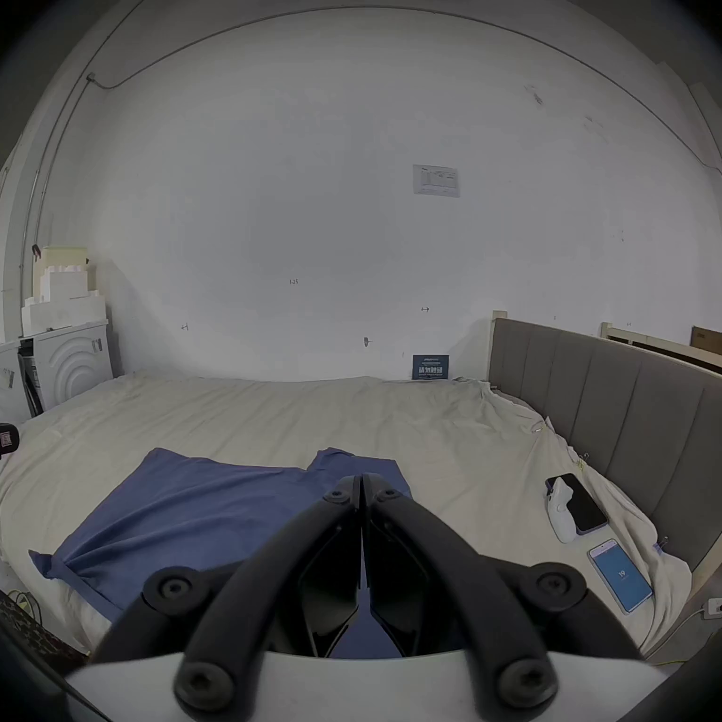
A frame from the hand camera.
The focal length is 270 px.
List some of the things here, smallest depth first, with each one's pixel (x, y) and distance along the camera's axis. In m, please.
white handheld device: [562, 521], 0.331 m
white paper notice: [427, 179], 1.047 m
dark blue sign card: [424, 367], 1.252 m

